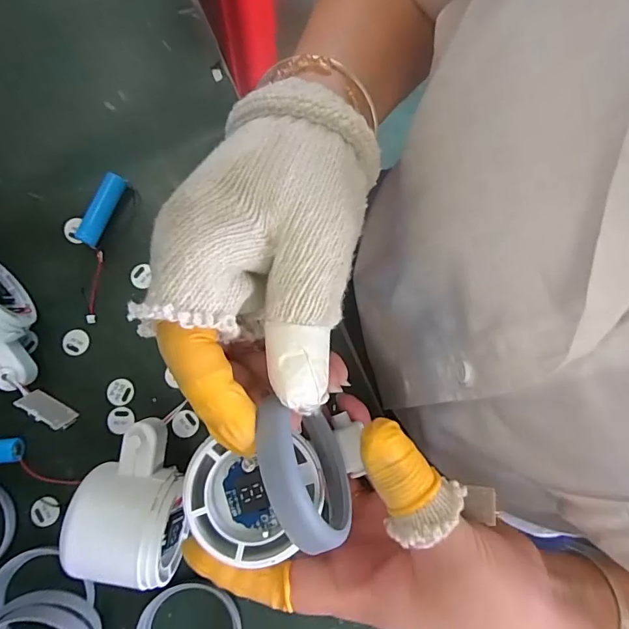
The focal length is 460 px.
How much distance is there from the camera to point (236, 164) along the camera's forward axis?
164mm

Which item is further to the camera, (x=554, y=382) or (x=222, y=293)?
(x=554, y=382)

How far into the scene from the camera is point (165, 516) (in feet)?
0.77

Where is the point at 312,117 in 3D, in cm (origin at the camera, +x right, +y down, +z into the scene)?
(-0.1, -7.8, 18.2)

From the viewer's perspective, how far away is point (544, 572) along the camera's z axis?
205 millimetres

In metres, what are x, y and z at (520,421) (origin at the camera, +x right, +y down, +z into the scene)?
(0.090, 0.047, 0.200)

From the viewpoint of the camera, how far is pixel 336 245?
0.545 feet

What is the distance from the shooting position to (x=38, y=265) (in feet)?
1.02

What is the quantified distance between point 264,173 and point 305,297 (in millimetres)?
47

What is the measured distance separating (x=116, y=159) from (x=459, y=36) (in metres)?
0.24

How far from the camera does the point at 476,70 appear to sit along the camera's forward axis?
190 millimetres

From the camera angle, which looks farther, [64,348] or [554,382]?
[64,348]

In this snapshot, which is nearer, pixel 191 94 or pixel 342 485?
pixel 342 485

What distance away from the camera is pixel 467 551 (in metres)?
0.18

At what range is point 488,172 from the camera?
0.18 m

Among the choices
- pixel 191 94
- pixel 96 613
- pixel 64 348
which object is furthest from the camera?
pixel 191 94

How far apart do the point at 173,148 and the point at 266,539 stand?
0.27 m

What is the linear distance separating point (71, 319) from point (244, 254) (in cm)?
20.0

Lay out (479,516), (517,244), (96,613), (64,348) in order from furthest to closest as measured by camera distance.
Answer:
(64,348) > (96,613) > (479,516) > (517,244)

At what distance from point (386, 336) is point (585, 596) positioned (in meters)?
0.17

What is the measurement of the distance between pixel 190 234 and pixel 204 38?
266 millimetres

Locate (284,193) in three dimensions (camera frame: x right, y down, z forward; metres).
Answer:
(-0.011, -0.043, 0.163)

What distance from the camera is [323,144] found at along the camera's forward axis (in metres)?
0.17
